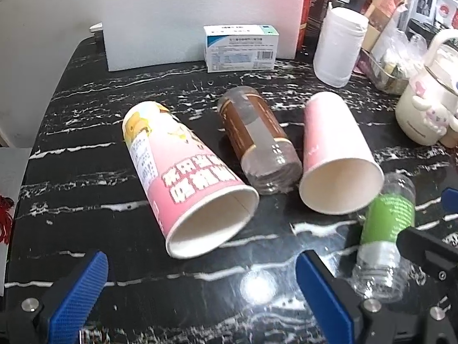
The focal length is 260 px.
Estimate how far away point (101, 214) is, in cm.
27.3
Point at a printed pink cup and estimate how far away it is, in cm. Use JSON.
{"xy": [190, 176], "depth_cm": 19.7}
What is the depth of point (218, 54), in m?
0.389
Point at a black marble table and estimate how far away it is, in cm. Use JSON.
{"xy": [165, 327], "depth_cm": 20.5}
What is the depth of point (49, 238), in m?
0.255
